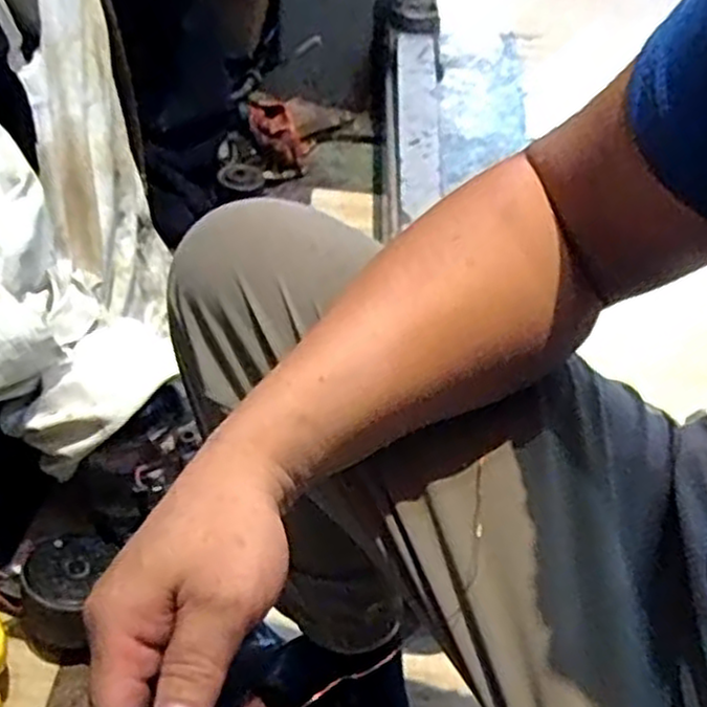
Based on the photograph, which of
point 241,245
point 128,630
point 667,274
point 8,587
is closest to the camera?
point 128,630

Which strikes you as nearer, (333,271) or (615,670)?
(615,670)

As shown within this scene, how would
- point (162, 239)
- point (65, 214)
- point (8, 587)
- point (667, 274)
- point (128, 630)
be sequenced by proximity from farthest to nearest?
1. point (162, 239)
2. point (65, 214)
3. point (8, 587)
4. point (667, 274)
5. point (128, 630)

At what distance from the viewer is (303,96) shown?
1615 millimetres

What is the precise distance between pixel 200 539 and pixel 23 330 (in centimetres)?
45.3

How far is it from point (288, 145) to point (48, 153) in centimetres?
69.7

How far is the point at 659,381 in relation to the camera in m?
1.15

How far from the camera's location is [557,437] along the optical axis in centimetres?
40.9

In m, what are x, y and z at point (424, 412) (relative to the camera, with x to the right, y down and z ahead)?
(0.034, 0.029, 0.367)

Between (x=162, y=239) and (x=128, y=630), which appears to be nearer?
(x=128, y=630)

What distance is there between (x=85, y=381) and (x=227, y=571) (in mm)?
468

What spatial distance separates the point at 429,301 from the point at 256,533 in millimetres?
139

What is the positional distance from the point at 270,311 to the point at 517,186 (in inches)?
5.32

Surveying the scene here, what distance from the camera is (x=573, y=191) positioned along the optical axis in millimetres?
381

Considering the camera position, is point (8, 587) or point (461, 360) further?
point (8, 587)

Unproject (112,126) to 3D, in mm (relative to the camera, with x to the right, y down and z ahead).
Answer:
(-290, -264, 961)

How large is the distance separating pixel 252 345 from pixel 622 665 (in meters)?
0.25

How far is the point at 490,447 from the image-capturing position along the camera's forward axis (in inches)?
16.02

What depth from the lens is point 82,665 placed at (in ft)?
2.29

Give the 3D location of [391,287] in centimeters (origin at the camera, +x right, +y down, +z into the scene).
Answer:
(1.7, -2.9, 36.8)

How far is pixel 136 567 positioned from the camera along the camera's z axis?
267mm

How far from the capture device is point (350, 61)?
165.0 centimetres

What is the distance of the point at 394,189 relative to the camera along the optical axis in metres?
1.23
